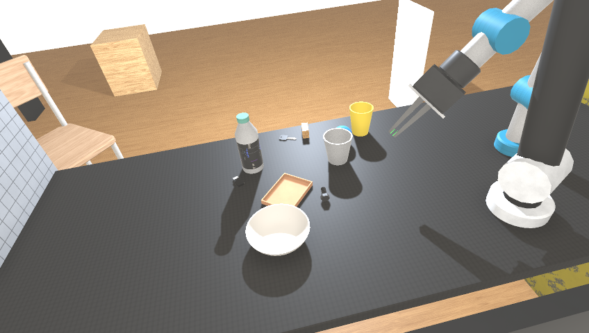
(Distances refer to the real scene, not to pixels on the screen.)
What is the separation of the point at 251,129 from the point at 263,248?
0.972 ft

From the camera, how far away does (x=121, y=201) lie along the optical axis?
833 millimetres

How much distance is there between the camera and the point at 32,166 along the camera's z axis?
865 millimetres

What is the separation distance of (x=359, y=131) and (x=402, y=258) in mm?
421

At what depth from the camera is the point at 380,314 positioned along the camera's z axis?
0.58 meters

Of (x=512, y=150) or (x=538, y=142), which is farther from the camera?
(x=512, y=150)

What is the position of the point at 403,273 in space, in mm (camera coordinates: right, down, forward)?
(203, 201, 612)

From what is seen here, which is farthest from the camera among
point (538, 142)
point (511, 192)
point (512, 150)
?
point (512, 150)

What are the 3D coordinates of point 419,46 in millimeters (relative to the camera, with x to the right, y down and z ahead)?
(789, -754, 2059)

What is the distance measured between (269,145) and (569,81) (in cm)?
68.5

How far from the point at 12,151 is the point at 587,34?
46.28 inches

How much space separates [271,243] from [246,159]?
252 mm

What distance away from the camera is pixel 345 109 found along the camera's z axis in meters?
2.59

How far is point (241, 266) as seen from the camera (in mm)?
654

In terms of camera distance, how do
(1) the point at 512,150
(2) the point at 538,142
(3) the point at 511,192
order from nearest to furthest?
(2) the point at 538,142, (3) the point at 511,192, (1) the point at 512,150

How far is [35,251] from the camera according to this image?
0.73m

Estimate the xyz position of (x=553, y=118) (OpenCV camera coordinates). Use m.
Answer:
(0.433, -0.081, 0.548)

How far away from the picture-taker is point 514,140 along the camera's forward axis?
82.5cm

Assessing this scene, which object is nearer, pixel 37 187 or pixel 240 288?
pixel 240 288

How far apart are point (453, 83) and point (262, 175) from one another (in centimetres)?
49.3

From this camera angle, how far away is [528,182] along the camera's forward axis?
0.61 meters

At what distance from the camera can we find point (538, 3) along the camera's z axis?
0.59 meters
